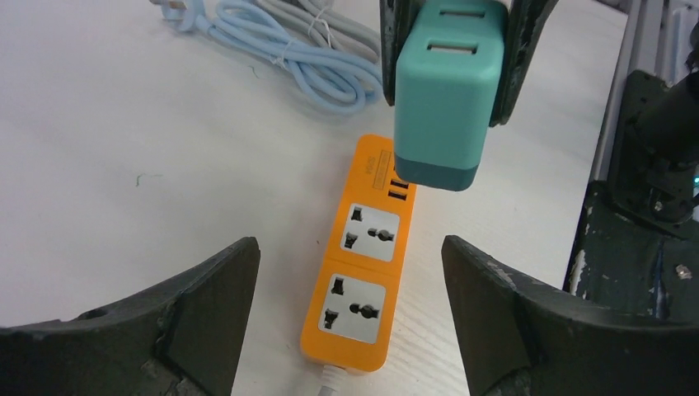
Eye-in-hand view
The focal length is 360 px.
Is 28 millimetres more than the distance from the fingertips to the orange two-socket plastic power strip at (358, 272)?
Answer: no
